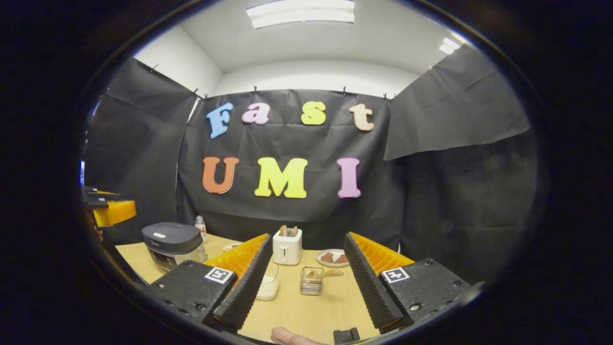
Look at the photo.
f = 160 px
the little bottle @ 200,225 depth (from camera) (m): 0.71
camera-to-white toaster @ 287,247 distance (m): 0.65
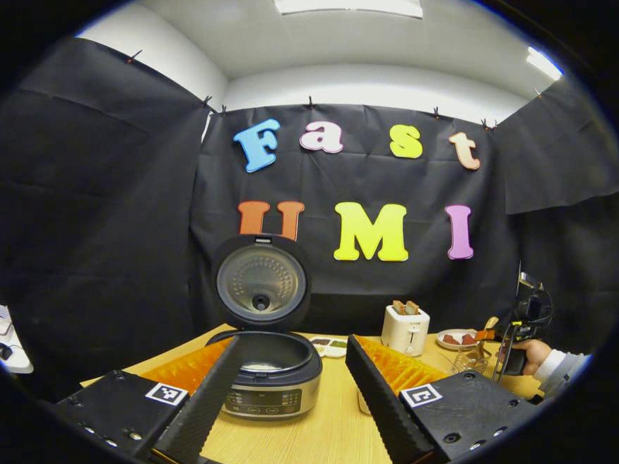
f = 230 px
the rice cooker @ 270,381 depth (from camera) (m): 0.27
camera-to-surface at 413,205 distance (m): 1.01
